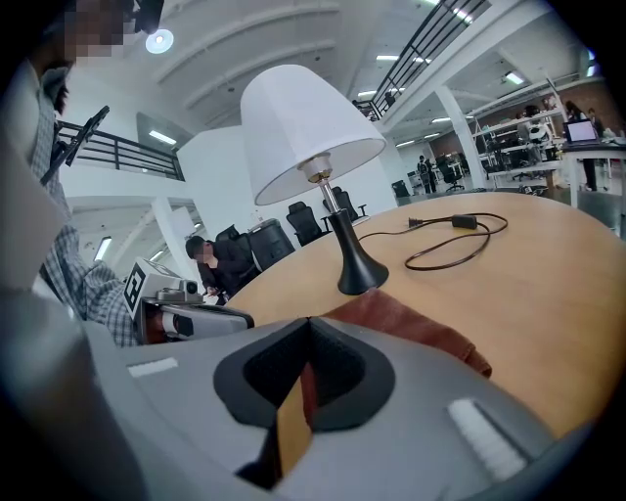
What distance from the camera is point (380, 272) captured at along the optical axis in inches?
9.22

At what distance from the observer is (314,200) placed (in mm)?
2622

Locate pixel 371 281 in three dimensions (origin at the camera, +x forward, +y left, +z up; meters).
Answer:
(0.227, -0.098, -0.057)

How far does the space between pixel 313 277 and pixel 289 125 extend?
1.036 feet

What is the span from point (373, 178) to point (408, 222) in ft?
8.784

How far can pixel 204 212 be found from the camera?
2551mm

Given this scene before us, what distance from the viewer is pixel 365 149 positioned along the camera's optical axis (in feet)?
0.621

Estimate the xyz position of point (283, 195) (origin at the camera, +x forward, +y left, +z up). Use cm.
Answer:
(28.2, 5.6, 10.2)

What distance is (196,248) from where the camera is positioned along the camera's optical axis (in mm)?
1026

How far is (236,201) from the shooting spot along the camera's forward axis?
253.0 centimetres

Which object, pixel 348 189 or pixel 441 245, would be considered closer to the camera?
pixel 441 245

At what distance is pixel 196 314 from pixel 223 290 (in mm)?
1310

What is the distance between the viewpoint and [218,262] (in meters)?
1.160

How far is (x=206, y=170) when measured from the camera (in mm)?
2402

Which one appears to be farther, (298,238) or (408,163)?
(408,163)

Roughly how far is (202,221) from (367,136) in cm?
335.3

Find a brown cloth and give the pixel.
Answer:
[416, 328]

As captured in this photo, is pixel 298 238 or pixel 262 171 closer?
pixel 262 171

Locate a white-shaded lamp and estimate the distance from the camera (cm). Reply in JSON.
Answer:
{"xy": [323, 165], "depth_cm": 20.9}

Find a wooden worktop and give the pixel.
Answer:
(548, 283)
